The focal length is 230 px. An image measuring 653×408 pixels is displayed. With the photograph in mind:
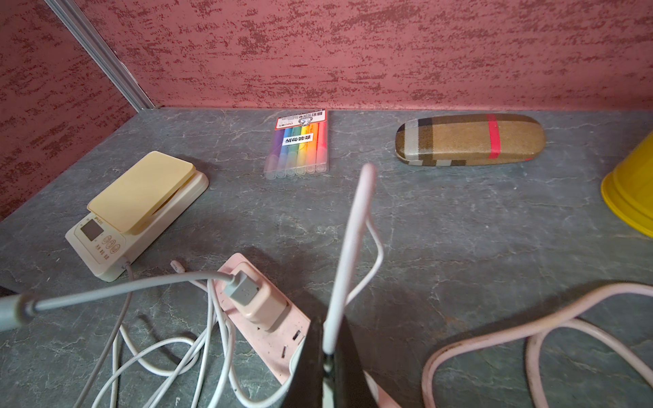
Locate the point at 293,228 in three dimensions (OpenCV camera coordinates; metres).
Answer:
(-0.036, 0.034, 0.285)

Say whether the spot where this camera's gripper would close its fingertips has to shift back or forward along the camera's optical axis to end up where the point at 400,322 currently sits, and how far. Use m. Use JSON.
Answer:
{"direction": "forward", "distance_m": 0.106}

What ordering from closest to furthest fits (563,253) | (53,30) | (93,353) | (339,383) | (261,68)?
(339,383) < (563,253) < (93,353) < (261,68) < (53,30)

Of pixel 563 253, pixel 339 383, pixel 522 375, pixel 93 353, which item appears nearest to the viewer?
pixel 339 383

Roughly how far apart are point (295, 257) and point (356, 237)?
0.206 metres

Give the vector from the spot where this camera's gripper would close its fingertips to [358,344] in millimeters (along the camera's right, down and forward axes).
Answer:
(31, 66, 103)

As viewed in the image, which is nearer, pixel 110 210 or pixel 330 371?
pixel 330 371

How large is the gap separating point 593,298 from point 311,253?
235 millimetres

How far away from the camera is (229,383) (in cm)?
20.0

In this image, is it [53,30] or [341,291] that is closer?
[341,291]

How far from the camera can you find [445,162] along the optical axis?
0.284m

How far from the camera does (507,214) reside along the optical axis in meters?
0.241

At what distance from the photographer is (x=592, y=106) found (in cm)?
31.8

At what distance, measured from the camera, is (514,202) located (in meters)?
0.247

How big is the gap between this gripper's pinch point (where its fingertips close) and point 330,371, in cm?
1.9

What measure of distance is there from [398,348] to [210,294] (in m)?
0.179

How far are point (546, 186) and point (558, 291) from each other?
0.373 feet

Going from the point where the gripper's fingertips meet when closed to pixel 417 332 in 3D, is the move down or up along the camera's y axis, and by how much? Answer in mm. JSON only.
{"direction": "down", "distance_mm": 54}

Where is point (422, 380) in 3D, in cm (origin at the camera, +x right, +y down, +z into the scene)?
(7.6, 12.7, 17.2)

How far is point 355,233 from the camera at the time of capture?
65 millimetres

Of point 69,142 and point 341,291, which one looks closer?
point 341,291

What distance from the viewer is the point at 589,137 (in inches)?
10.86

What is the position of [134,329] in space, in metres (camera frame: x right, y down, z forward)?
(-0.202, 0.130, 0.247)

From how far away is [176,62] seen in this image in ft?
1.693

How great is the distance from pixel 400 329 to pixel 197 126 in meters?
0.521

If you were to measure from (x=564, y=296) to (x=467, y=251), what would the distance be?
0.073 meters

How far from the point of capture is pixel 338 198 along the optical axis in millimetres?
299
